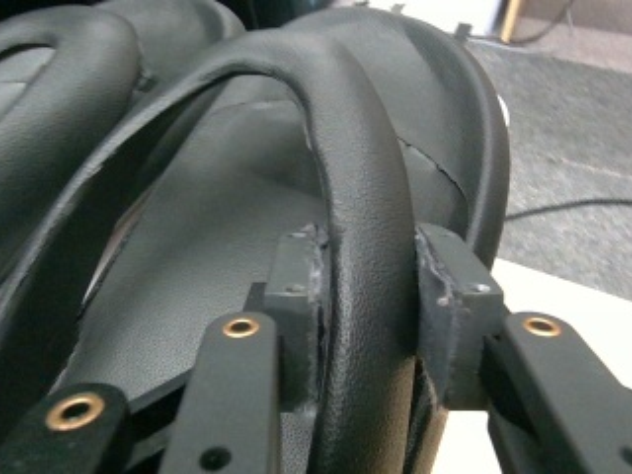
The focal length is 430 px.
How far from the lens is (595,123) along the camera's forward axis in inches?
44.77

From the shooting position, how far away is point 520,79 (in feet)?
4.112

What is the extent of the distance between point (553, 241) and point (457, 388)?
1067mm

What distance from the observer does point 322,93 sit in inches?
3.85

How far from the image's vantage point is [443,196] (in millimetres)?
127

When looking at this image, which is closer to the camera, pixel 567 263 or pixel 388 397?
pixel 388 397

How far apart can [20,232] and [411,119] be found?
128mm

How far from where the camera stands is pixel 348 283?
80 mm

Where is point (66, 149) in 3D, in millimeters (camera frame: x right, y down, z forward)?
(-74, -26, 130)

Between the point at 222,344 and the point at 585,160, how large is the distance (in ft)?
4.152

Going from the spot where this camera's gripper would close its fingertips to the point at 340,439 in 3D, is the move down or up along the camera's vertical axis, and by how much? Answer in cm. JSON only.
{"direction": "down", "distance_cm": 2.9}

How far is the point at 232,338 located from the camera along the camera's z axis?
65mm

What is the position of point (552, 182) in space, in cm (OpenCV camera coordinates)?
(60.2, -13.8, 106.9)

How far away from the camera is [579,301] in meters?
0.296

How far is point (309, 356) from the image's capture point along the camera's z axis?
0.073 metres

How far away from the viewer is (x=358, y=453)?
75 mm

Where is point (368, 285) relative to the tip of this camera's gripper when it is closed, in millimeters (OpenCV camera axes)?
(-3, 3, -31)

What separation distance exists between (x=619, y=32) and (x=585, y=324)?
1.434 metres

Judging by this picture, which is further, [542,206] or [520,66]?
[520,66]

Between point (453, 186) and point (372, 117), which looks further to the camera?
point (453, 186)

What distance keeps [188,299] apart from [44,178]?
0.054 m

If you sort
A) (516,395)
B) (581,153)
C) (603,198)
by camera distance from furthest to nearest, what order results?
(581,153) > (603,198) > (516,395)

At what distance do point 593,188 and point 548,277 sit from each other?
0.917m

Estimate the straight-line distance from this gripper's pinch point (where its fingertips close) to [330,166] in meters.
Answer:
0.032

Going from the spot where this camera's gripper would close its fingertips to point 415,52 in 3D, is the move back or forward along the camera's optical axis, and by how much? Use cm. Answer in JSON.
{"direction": "forward", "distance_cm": 5.6}

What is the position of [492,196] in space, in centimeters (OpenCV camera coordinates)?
(4.8, -1.1, 11.3)

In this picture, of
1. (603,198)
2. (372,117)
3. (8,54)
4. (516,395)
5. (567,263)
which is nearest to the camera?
(516,395)
